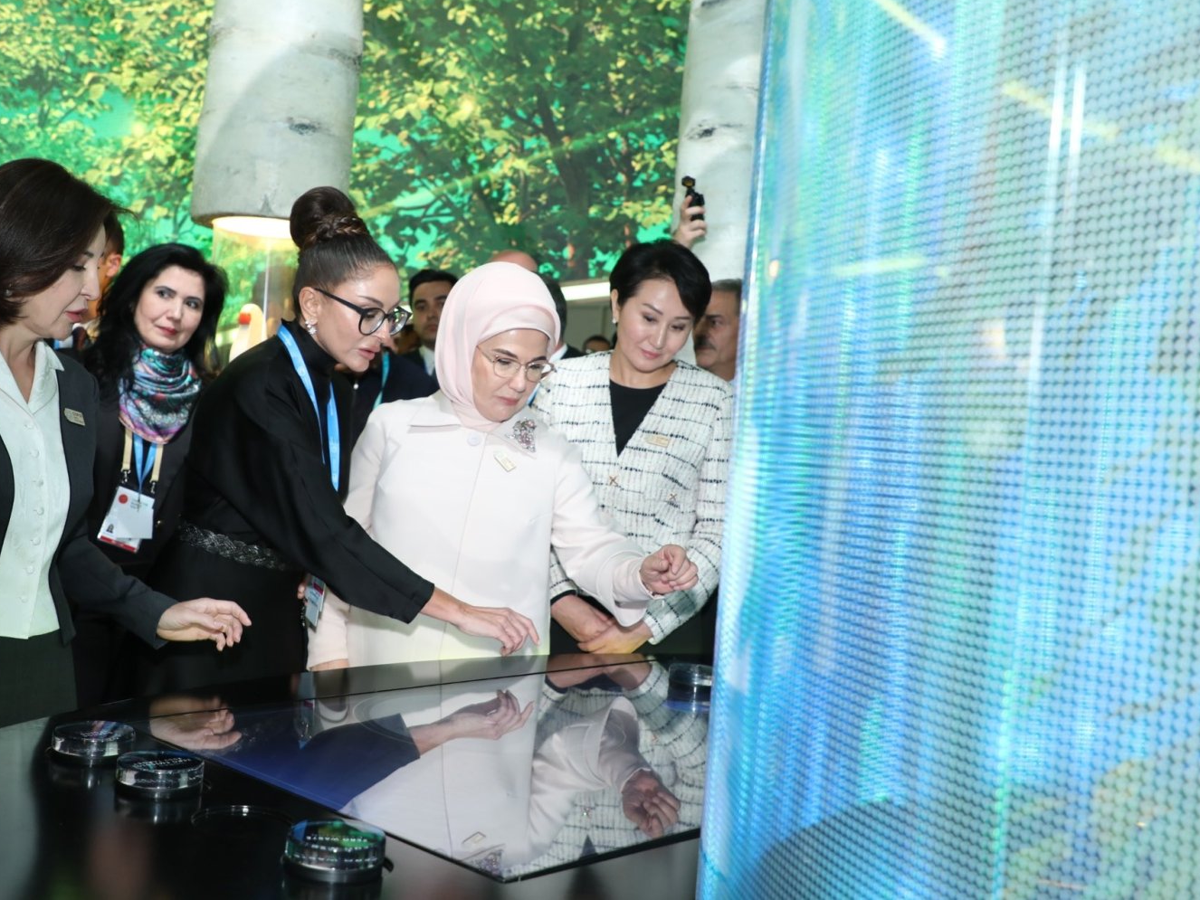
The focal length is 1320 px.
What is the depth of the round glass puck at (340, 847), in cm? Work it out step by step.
Opposite edges: (285, 842), (385, 859)
Actual span ≈ 8.6 cm
Span in the image = √((385 - 285)² + (859 - 842)²) = 101 px
Distance from the camera = focal length × actual span / span in the image = 1320 × 8.6 / 101 = 112.4 cm
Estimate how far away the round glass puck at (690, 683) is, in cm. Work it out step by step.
Opposite edges: (690, 662), (690, 709)
Actual span ≈ 8.2 cm
Span in the image = 709 - 662 = 47 px
Distance from the camera = focal length × actual span / span in the image = 1320 × 8.2 / 47 = 230.3 cm
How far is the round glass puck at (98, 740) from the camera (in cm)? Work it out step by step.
Opposite edges: (51, 740), (132, 744)
Actual span ≈ 8.9 cm
Span in the image = √((132 - 51)² + (744 - 740)²) = 81 px
Distance from the camera = focal length × actual span / span in the image = 1320 × 8.9 / 81 = 145.0 cm
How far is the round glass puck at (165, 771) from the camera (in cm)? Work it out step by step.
Opposite edges: (115, 774), (204, 774)
Actual span ≈ 9.0 cm
Span in the image = 204 - 115 = 89 px
Distance from the camera = focal length × actual span / span in the image = 1320 × 9.0 / 89 = 133.5 cm
